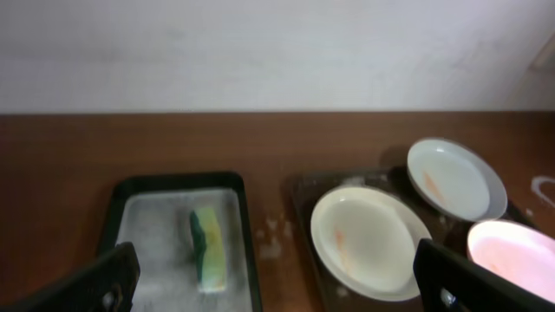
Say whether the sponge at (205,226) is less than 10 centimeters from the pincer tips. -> No
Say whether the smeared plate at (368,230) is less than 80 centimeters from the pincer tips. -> Yes
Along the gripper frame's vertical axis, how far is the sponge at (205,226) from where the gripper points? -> Down: 16.6 centimeters
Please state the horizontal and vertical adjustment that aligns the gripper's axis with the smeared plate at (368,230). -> Right: 14.3 centimeters, down: 22.8 centimeters
